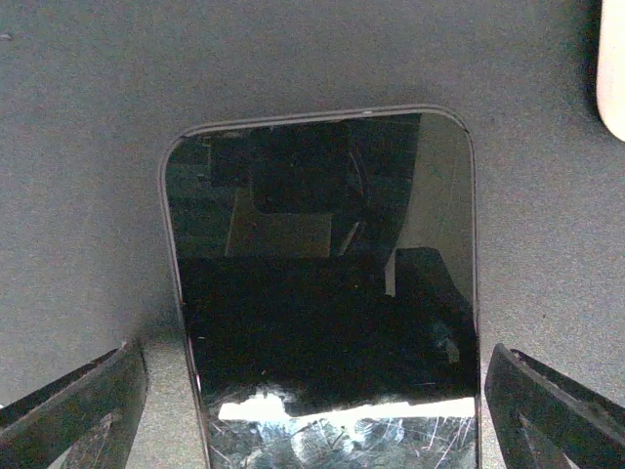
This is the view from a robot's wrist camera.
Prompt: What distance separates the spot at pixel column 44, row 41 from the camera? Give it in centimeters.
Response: ~8.2 centimetres

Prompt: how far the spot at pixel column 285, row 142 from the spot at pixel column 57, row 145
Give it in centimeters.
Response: ~5.2 centimetres

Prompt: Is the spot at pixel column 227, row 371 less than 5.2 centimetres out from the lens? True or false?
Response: false

